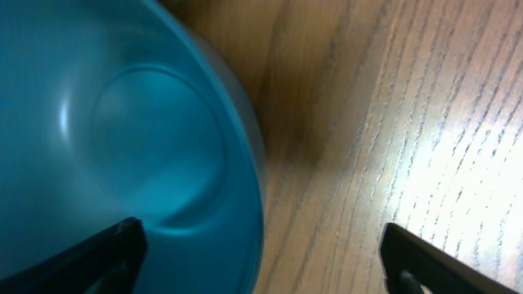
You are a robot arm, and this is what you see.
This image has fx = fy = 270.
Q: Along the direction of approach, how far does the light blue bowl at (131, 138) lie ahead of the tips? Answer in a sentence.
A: In the pointing direction, the distance still to close between the jaws and the light blue bowl at (131, 138) is 66 millimeters.
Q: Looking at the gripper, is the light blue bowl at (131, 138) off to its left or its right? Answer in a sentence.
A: Aligning the TCP with the light blue bowl at (131, 138) requires a shift to the left.
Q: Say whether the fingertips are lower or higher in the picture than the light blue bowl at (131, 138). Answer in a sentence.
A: In the picture, the fingertips appear lower than the light blue bowl at (131, 138).
